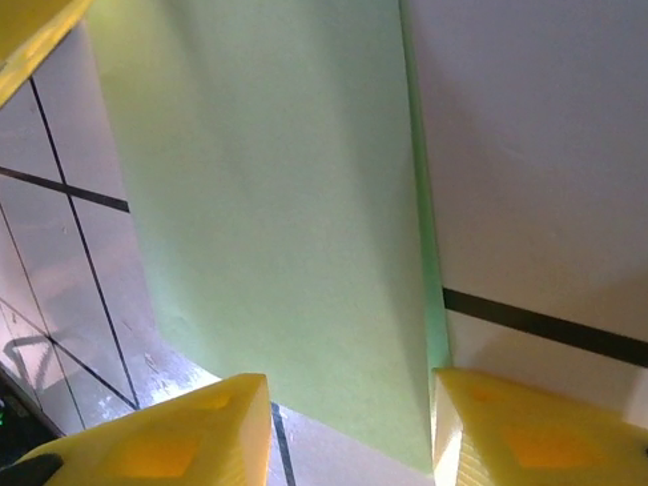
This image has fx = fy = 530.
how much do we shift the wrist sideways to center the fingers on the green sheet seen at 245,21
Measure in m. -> 0.02 left
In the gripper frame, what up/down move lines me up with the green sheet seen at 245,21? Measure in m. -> 0.06 up
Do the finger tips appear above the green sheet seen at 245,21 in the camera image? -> no
